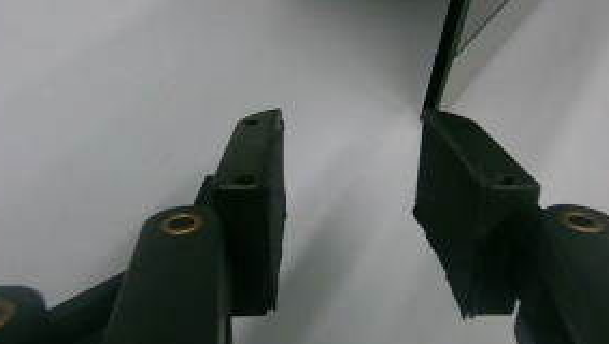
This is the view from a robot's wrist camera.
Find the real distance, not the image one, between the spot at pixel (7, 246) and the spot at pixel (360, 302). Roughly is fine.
Approximately 4 in.
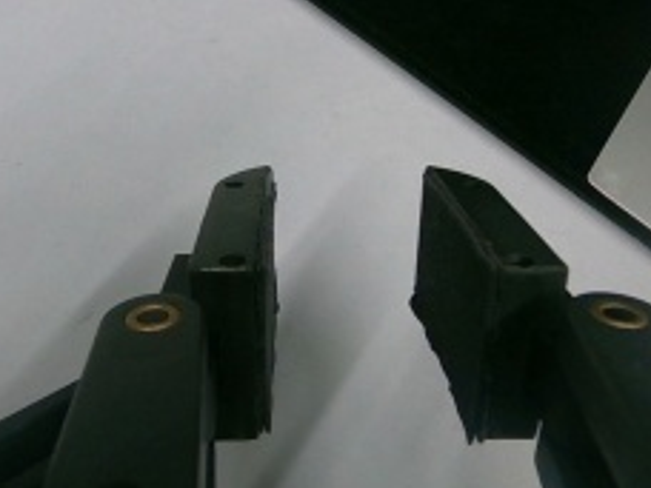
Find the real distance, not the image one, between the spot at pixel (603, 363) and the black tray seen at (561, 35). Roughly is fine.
Approximately 5 in.
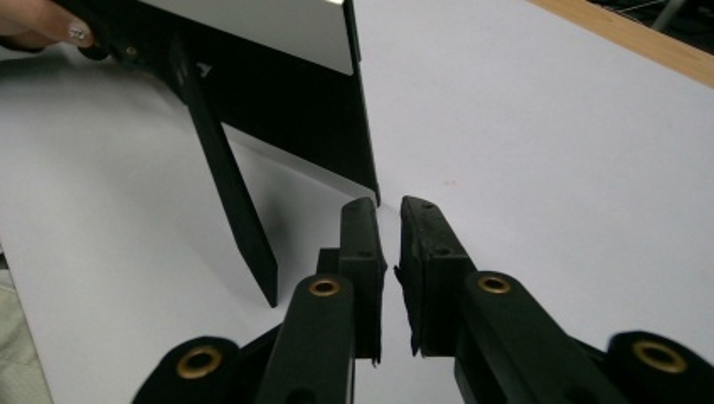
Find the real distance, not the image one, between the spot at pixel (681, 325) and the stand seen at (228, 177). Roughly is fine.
Approximately 10 in.
